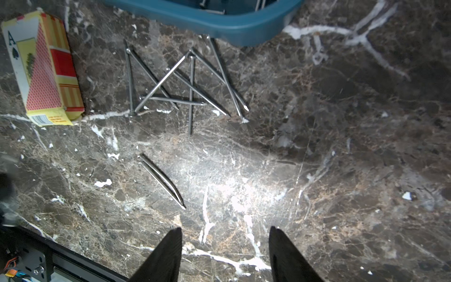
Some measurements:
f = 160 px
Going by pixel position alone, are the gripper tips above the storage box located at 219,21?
No.
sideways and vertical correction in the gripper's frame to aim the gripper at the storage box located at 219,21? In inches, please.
0.1 in to the left and 4.1 in up.
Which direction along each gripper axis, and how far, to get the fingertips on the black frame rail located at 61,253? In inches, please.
11.0 in to the left, 7.4 in down and 3.9 in forward.
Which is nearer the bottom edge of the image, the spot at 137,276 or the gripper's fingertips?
The spot at 137,276.
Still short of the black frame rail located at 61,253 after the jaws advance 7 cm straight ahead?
Yes.
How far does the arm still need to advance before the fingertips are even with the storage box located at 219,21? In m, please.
~0.033 m.
